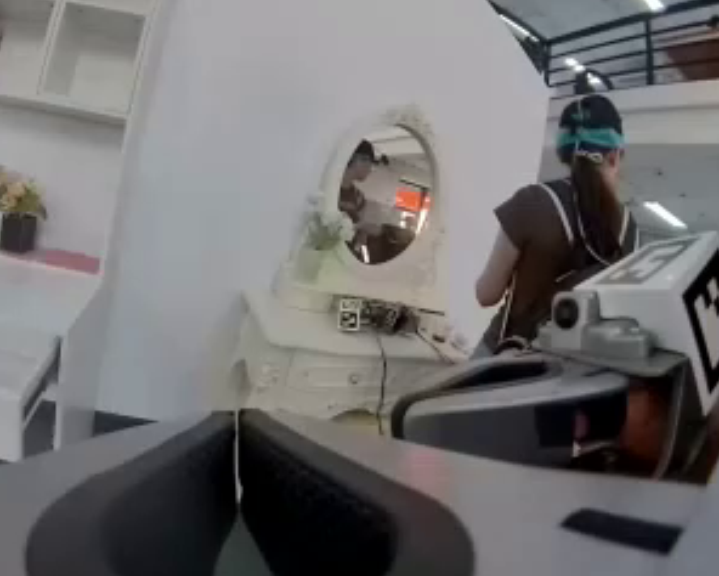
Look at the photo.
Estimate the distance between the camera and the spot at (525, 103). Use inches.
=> About 72.3 inches.
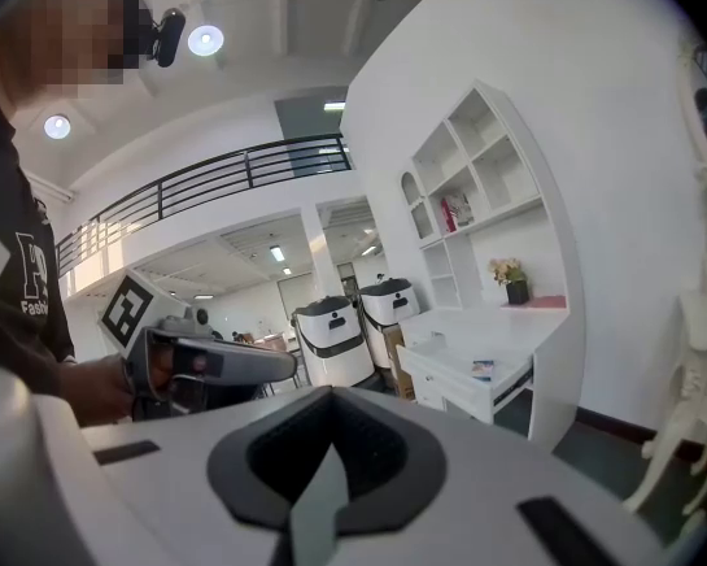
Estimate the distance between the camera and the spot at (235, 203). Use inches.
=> About 91.3 inches.
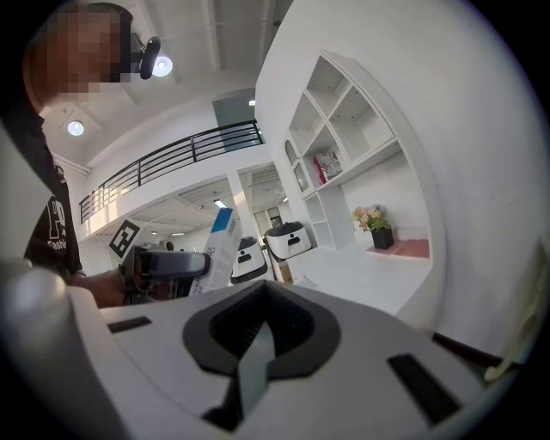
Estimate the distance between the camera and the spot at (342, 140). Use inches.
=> About 23.9 inches.
